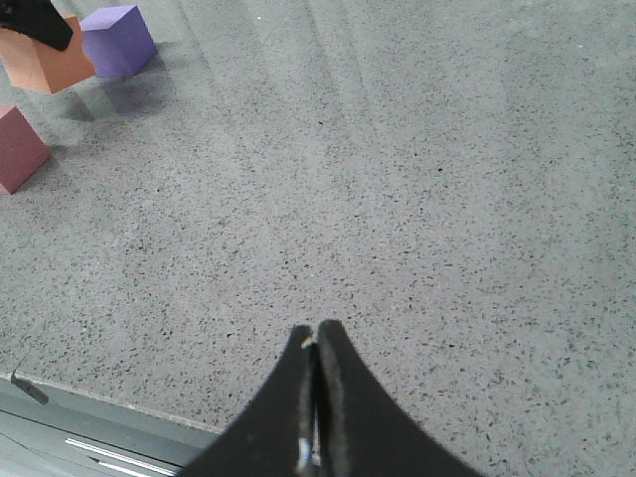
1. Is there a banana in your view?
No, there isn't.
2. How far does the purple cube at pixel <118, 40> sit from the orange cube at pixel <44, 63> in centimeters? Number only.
10.8
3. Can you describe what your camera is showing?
A speckled grey surface fills most of the view, with purple, orange and pinkish-red blocks at the upper left and dark gripper parts at the edges.
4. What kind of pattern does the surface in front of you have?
It is covered in fine dark speckles.
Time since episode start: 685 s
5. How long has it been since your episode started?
It has been 685 seconds since the episode started.
